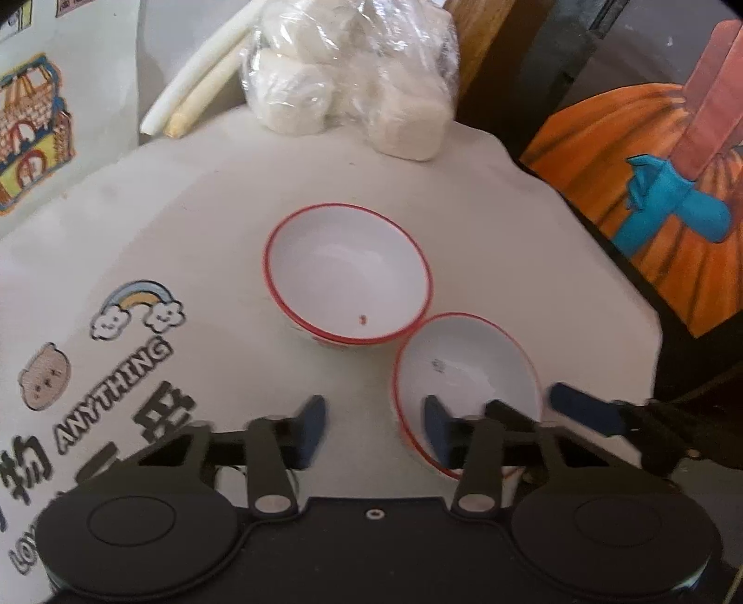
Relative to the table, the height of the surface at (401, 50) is ten centimetres.
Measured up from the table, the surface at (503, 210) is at zero centimetres.
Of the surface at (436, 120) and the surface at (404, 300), the surface at (436, 120) is higher.
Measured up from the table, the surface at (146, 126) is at two centimetres.
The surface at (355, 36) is ten centimetres above the table.
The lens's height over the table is seventeen centimetres.
